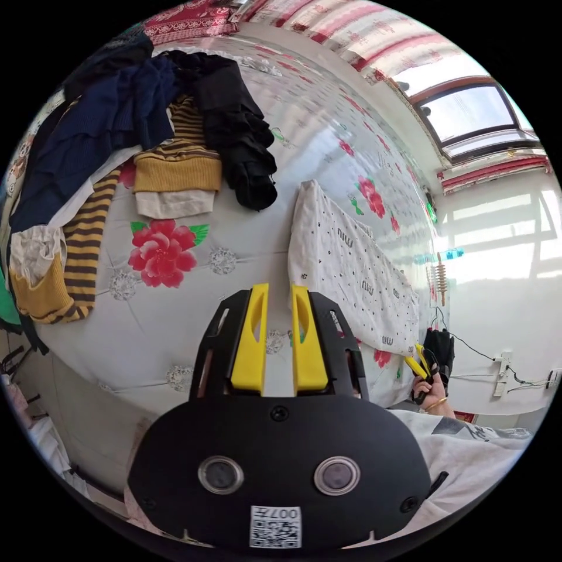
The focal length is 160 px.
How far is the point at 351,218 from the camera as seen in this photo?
1.113 feet

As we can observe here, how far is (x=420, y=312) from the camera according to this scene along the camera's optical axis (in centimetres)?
62.1

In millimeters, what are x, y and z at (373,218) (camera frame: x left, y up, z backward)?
(-272, 204, -425)

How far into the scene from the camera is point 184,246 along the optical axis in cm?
18.1

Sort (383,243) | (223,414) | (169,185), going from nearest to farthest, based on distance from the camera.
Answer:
(223,414) < (169,185) < (383,243)

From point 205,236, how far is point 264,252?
86mm

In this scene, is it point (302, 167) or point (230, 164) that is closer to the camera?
point (230, 164)

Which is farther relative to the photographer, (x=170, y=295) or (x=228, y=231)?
(x=228, y=231)

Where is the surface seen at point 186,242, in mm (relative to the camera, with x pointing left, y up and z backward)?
(121, 55, -183)

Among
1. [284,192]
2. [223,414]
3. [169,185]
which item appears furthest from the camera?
[284,192]

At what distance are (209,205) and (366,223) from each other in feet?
1.272

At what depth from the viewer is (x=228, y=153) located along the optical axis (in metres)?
0.188

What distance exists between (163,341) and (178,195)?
183mm

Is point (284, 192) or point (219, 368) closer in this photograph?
point (219, 368)

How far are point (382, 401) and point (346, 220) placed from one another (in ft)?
1.785

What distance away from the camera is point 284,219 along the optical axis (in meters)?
0.261

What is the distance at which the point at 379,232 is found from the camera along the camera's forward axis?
0.434 meters

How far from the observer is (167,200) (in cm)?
16.4

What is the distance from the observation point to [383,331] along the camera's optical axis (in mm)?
366

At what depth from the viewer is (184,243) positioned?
0.182 m

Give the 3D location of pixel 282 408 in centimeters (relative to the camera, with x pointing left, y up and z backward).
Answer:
(0.0, -4.3, -4.8)

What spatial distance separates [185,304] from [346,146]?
66.4cm

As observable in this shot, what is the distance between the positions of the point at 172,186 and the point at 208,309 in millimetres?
168
